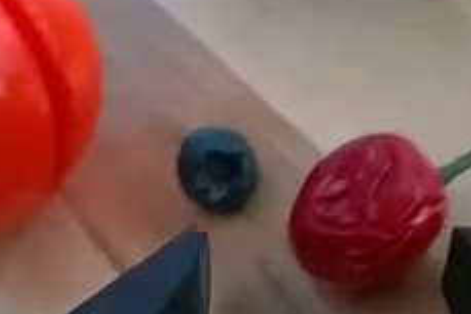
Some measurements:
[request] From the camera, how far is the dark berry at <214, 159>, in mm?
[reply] 122 mm.
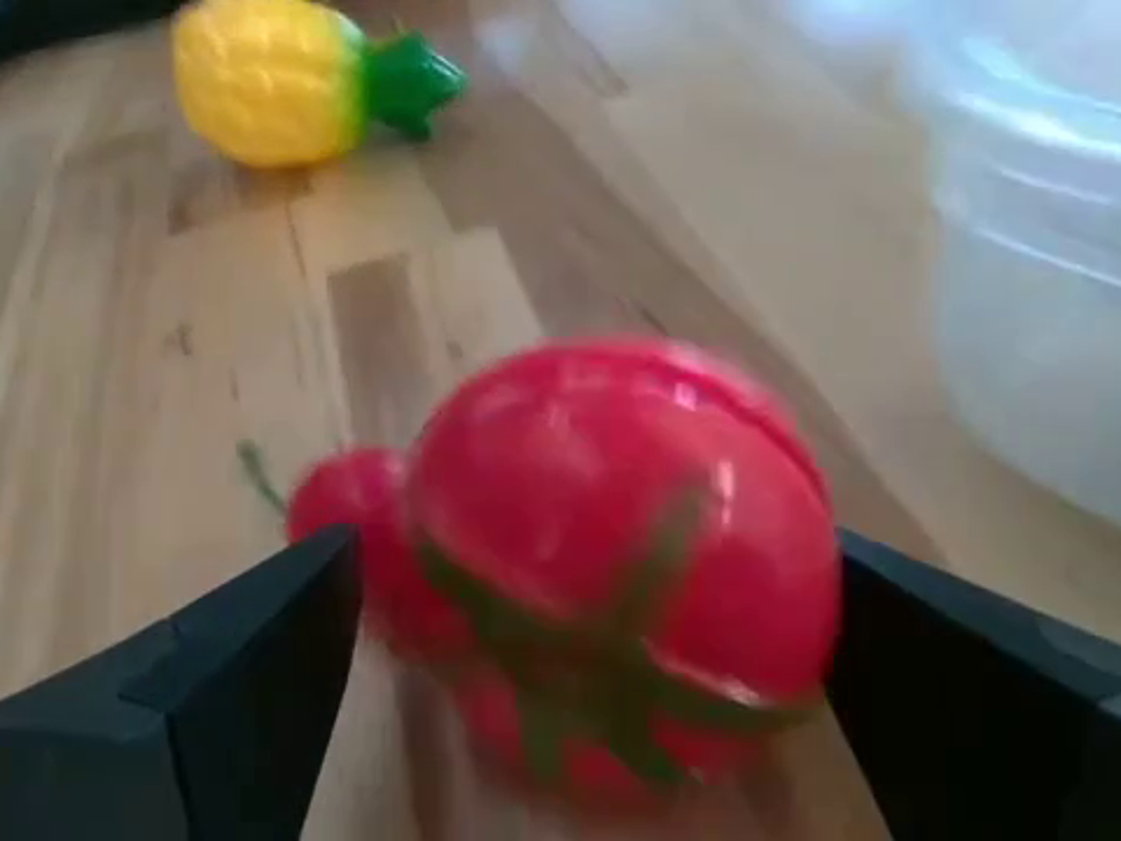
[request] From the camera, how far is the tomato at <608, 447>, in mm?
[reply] 81 mm.
